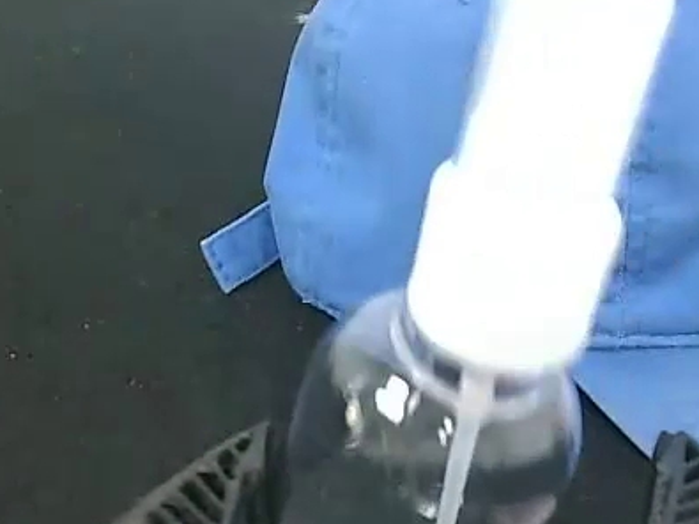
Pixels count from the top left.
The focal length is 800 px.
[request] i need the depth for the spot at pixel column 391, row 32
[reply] 8.3 inches
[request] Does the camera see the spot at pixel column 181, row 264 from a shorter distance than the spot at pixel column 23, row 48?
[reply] Yes
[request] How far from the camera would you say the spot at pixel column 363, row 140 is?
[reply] 8.4 inches
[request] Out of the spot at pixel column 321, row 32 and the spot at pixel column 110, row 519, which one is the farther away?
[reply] The spot at pixel column 321, row 32
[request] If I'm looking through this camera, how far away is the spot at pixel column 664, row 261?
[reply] 8.0 inches
